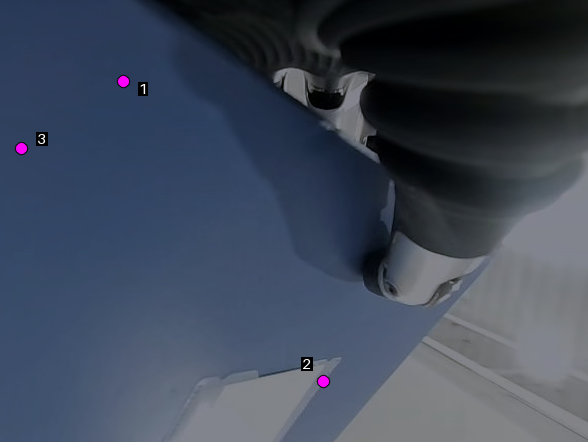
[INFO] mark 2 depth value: 157 mm
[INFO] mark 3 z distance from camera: 63 mm
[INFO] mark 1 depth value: 66 mm
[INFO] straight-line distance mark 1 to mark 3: 23 mm
